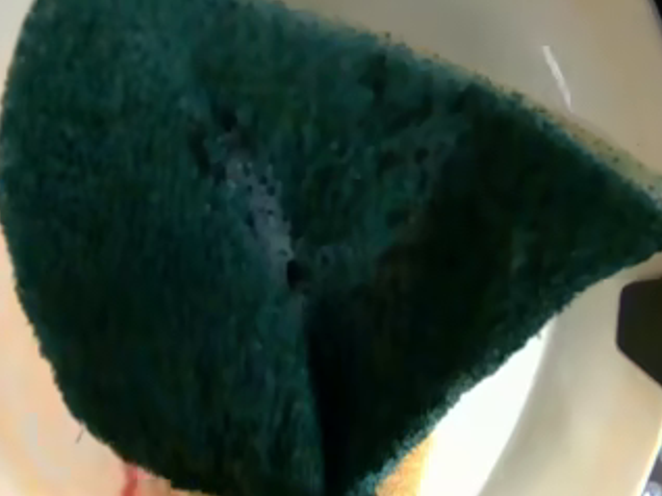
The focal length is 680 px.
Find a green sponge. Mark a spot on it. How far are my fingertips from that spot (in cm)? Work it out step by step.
Where the fingertips would meet: at (298, 495), depth: about 9.5 cm
Green sponge: at (307, 219), depth: about 8.3 cm
Ahead = object depth - fingertip depth = 8.3 - 9.5 = -1.2 cm
Right of the fingertips: about 0.1 cm
Down from the fingertips: about -3.8 cm
Straight-line distance = sqrt(ahead^2 + right^2 + down^2) = sqrt((-1.2)^2 + 0.1^2 + (-3.8)^2) = 4.0 cm
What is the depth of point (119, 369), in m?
0.084
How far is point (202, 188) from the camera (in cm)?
8.2
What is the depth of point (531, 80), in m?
0.135
